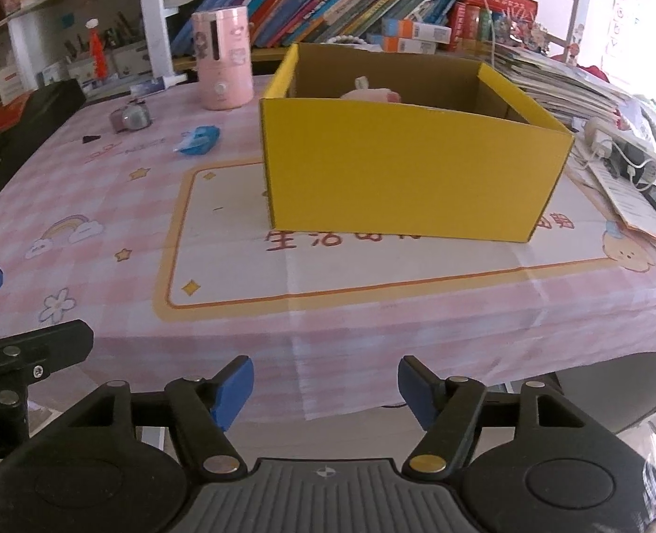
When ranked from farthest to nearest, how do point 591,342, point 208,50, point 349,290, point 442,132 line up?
1. point 208,50
2. point 591,342
3. point 349,290
4. point 442,132

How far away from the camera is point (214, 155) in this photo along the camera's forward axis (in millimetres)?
388

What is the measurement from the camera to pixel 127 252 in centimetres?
27.7

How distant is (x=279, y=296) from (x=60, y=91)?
2.405 ft

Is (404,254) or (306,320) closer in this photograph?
(306,320)

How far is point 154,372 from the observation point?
247mm

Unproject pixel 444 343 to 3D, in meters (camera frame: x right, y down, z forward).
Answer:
(0.092, 0.060, 0.261)

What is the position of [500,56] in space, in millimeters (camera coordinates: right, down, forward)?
(330, -403, 522)

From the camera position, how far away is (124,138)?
441 millimetres

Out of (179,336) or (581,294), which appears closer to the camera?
(179,336)

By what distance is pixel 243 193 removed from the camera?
1.097 feet

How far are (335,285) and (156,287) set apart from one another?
13.9 cm

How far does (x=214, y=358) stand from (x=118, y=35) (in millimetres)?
894

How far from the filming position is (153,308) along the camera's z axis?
0.238 m

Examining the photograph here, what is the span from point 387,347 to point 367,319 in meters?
0.032

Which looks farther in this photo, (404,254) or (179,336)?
(404,254)

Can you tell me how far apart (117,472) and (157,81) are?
0.722 metres

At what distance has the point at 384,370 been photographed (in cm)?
28.0

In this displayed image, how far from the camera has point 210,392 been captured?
0.092m

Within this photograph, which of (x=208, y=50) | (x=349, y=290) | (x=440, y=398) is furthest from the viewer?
(x=208, y=50)

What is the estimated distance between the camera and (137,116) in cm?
43.6

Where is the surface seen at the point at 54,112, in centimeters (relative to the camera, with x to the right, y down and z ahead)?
(-56.0, -32.5, 50.4)

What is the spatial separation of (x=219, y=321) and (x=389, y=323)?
118mm
